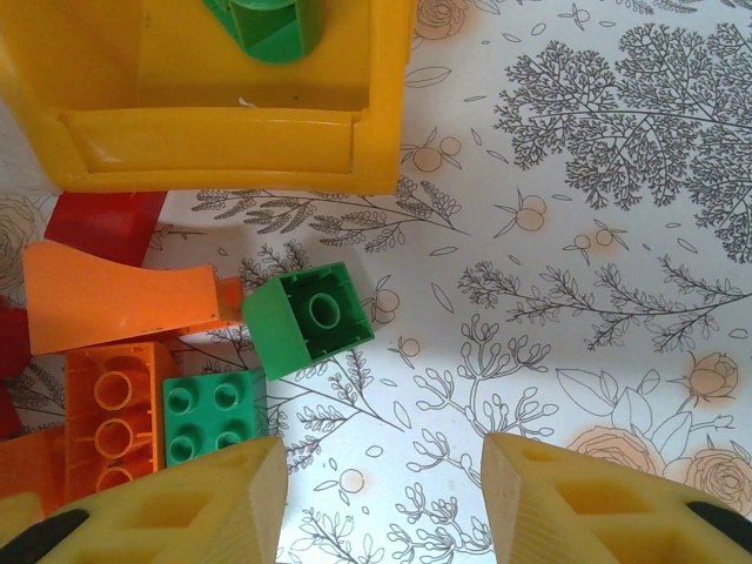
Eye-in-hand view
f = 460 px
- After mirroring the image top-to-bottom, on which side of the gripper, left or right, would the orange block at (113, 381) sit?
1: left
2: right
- 1
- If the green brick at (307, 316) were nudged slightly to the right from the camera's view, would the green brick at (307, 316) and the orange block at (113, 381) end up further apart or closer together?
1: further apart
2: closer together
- 1
